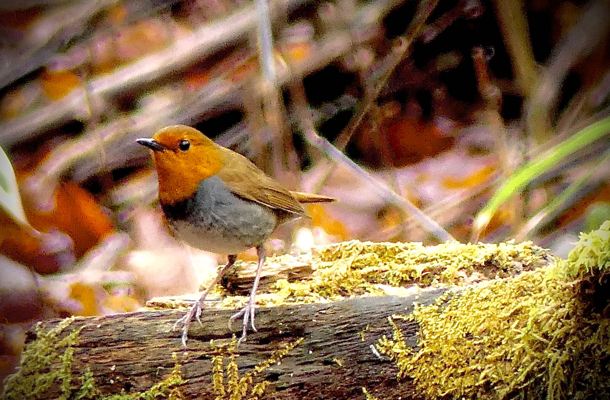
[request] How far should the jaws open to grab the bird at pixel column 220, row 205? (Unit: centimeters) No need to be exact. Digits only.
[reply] 7
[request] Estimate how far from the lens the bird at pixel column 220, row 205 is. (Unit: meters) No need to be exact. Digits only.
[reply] 0.50
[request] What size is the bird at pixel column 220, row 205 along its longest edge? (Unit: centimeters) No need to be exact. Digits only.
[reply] 14
